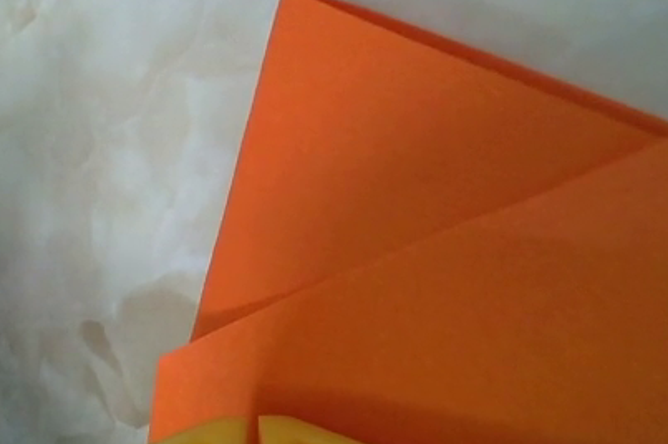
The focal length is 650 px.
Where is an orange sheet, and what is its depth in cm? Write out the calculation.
Position in the image: (390, 135)
Edge pixels: (337, 3), (434, 230)
Span in the image = √((434 - 337)² + (230 - 3)²) = 247 px
True span ≈ 3.1 cm
Depth = focal length · true span / span in the image = 650 · 3.1 / 247 = 8.2 cm
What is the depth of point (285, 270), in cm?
9.1
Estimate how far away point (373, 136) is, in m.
0.080
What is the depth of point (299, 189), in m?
0.088
